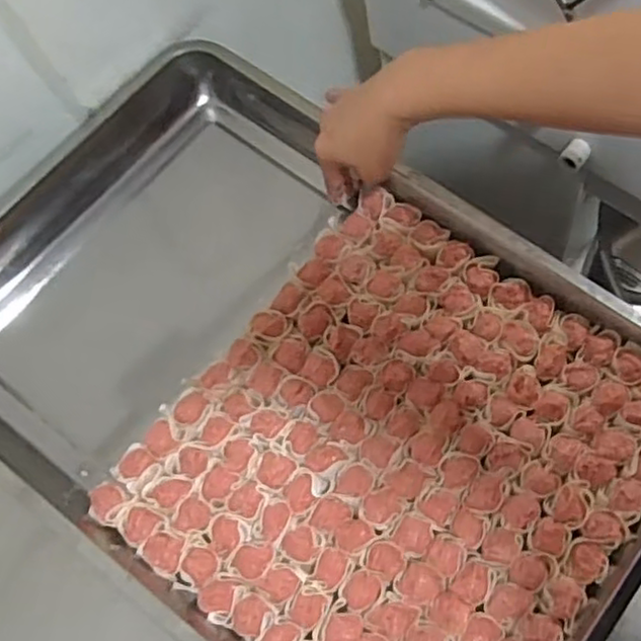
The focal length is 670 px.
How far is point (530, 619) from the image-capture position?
1.417ft

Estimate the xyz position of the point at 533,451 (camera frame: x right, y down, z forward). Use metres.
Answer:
(0.163, 0.101, 0.483)

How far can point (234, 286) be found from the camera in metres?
0.956

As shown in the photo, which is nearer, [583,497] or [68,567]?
[583,497]

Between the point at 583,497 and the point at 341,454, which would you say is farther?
the point at 341,454

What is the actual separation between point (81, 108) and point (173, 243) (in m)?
0.258

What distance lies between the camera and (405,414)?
51.3cm

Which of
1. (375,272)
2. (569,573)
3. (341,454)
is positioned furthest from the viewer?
(375,272)

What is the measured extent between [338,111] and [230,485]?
284 mm

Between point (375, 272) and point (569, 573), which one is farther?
point (375, 272)

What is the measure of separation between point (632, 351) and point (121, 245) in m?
0.620

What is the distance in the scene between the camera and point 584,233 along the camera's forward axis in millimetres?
1139

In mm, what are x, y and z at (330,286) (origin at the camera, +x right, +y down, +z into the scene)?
(13, -25, 560)

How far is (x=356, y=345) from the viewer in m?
0.540

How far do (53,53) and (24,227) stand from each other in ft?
0.494

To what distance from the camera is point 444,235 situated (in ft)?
1.865

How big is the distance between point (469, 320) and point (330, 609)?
24.5 centimetres

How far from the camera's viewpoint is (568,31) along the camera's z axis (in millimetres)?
375

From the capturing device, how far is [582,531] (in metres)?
0.448

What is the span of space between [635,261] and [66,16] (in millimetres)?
837

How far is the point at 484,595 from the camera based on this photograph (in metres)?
0.443

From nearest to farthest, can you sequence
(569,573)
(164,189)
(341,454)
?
(569,573), (341,454), (164,189)

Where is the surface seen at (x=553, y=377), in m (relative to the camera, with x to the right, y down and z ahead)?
(0.185, 0.045, 0.502)
